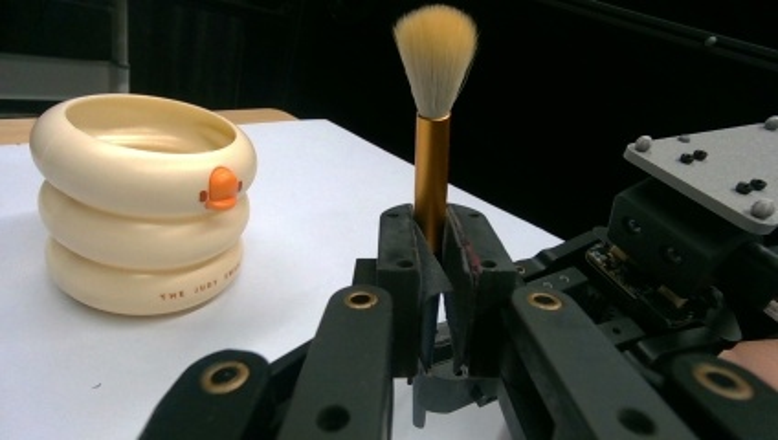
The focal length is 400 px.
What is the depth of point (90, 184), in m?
0.175
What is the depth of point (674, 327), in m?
0.155
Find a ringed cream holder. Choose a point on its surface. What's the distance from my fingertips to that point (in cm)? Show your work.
Where the fingertips would meet: pixel (423, 246), depth ~ 11.4 cm
Ringed cream holder: pixel (144, 160), depth ~ 17.9 cm
Ahead = object depth - fingertip depth = 17.9 - 11.4 = 6.5 cm
Right of the fingertips ~ -12.0 cm
Down from the fingertips ~ -3.5 cm
Straight-line distance = sqrt(ahead**2 + right**2 + down**2) = sqrt(6.5**2 + (-12.0)**2 + (-3.5)**2) = 14.1 cm
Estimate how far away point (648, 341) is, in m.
0.152
